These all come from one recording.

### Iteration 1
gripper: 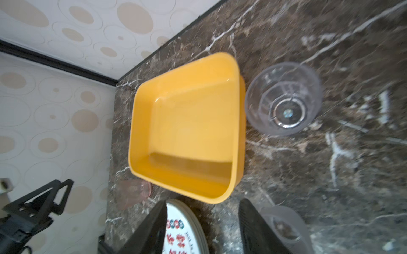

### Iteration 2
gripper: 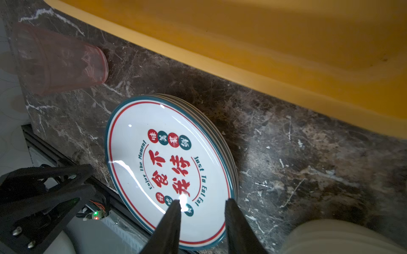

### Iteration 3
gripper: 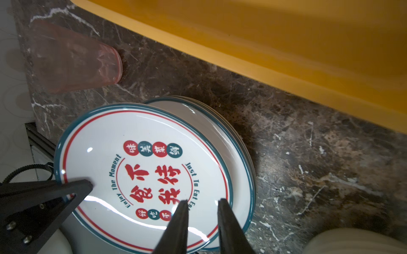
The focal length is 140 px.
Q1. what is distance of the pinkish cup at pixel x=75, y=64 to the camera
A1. 16.8 centimeters

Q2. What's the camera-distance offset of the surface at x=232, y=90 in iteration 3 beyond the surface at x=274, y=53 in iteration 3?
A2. 3.1 centimeters

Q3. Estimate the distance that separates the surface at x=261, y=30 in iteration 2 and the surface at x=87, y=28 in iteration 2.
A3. 26.1 centimeters

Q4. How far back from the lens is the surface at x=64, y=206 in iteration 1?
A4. 36.3 centimeters

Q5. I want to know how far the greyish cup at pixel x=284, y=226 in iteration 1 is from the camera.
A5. 22.8 centimeters

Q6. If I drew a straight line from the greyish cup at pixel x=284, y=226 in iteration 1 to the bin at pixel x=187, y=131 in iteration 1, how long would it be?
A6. 26.6 centimeters

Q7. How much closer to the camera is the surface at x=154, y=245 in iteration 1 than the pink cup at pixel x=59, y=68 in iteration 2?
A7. 9.8 centimeters

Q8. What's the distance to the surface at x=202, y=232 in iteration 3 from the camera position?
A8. 16.8 centimeters

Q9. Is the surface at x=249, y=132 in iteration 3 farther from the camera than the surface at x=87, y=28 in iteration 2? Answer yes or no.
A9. No

